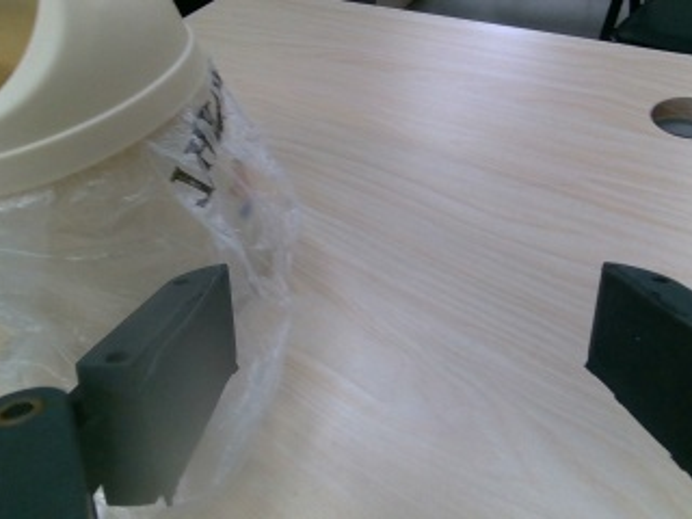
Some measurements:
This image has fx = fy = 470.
1. Is the bin located at (44, 98) more distant from the camera than 30 centimetres?
[A] Yes
[B] No
B
2. Can you tell if point (68, 277) is closer to the camera than point (401, 290)?
[A] Yes
[B] No
A
3. What is the depth value of point (524, 202)?
[A] 13.4 centimetres
[B] 19.8 centimetres
[C] 29.1 centimetres
[D] 9.1 centimetres
C
